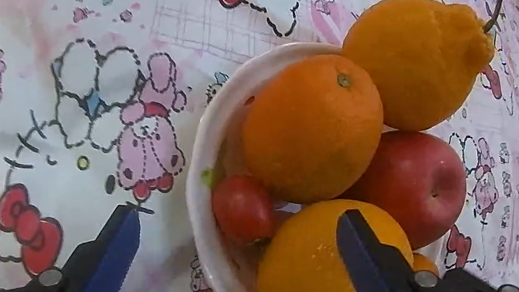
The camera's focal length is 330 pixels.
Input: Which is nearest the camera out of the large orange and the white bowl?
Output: The large orange.
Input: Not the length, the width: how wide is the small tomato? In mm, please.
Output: 29mm.
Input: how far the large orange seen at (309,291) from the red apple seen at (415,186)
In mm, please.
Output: 87mm.
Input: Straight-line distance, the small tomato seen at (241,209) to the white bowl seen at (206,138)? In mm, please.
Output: 41mm.
